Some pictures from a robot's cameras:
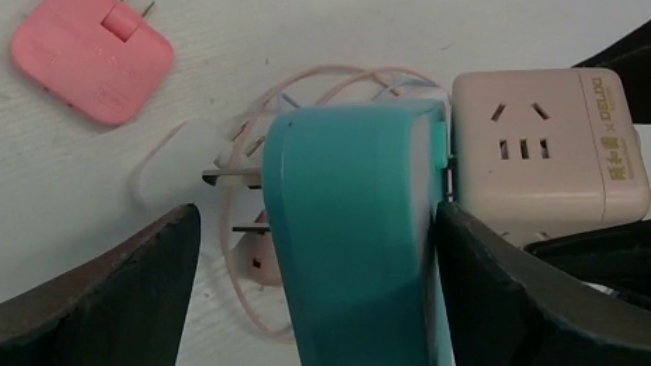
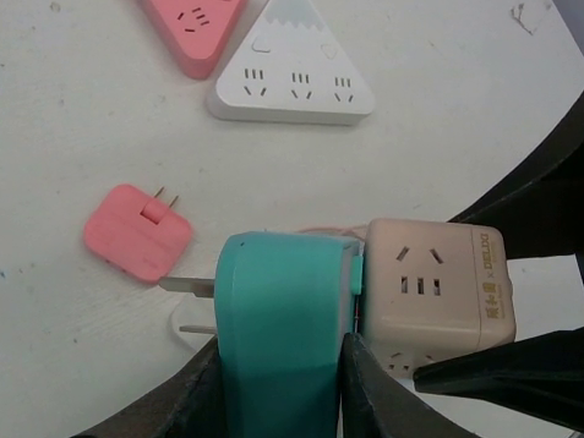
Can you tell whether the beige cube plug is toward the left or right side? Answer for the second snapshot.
right
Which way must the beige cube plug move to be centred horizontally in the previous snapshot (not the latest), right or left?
left
